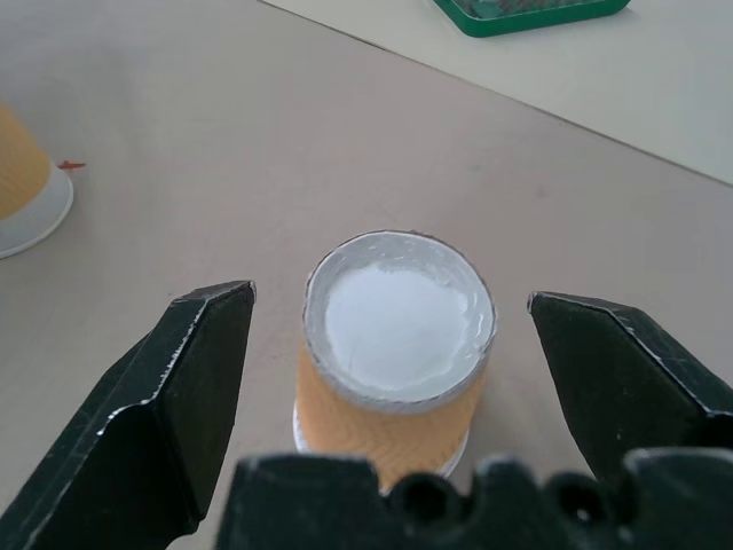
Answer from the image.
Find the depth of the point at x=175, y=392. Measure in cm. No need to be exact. 6 cm
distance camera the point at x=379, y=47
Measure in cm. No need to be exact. 37 cm
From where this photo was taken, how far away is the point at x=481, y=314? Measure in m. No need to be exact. 0.12 m
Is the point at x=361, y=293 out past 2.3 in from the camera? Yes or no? Yes
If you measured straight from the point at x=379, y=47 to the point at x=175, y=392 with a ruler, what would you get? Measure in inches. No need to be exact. 14 in
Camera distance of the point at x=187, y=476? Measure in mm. 63 mm
